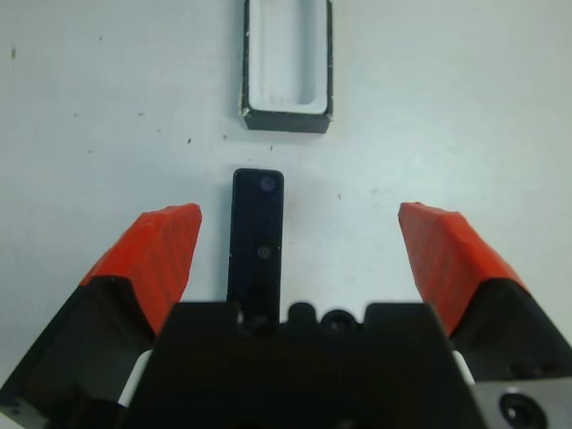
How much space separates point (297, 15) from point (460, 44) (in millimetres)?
110

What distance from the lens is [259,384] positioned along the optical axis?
45 mm

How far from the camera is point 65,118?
6.59 inches

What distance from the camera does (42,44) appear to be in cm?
17.3

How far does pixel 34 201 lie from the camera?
6.30 inches

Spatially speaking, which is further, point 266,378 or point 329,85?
point 329,85

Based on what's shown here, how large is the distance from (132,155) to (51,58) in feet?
0.247

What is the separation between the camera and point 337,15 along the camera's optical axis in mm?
186

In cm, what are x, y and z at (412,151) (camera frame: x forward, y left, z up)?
(17.5, -7.8, 3.9)

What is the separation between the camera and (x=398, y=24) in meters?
0.187

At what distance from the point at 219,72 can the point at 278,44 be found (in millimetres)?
40

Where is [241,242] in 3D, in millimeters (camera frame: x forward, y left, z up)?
(149, 24, -15)

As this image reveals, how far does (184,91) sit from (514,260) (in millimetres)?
226

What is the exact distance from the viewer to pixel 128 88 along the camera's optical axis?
172 millimetres

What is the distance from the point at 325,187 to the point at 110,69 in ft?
0.465

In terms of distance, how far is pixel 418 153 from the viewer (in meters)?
0.175

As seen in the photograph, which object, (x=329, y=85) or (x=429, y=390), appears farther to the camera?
(x=329, y=85)

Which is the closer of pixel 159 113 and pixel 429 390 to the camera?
pixel 429 390

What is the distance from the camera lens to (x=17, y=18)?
17.5 centimetres

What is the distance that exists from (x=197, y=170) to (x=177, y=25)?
8.9 centimetres

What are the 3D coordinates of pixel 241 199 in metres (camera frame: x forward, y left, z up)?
(0.152, 0.023, 0.008)

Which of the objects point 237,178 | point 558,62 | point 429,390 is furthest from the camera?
point 558,62

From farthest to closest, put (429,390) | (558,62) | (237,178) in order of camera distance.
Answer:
(558,62)
(237,178)
(429,390)
